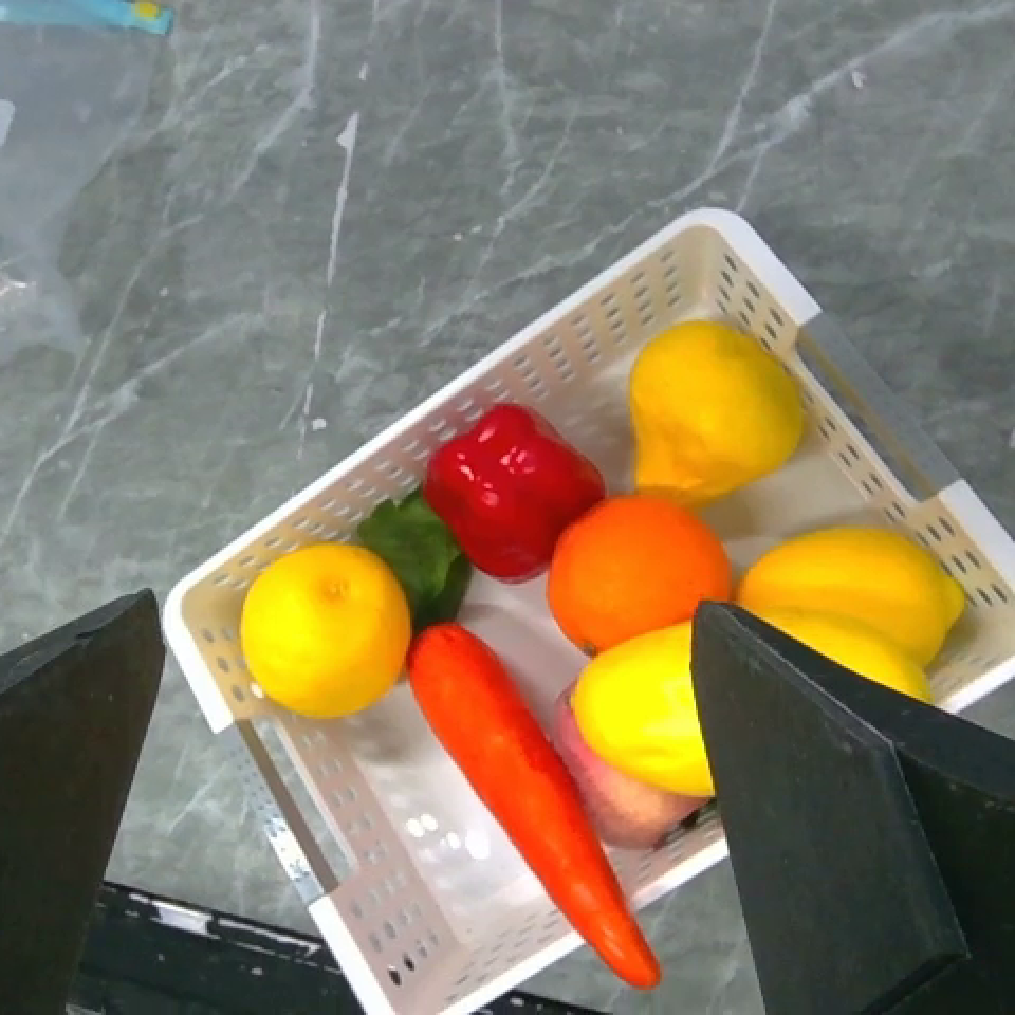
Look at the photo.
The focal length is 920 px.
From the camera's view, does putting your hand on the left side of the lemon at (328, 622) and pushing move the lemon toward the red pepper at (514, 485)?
yes
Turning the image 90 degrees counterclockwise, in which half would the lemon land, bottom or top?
bottom
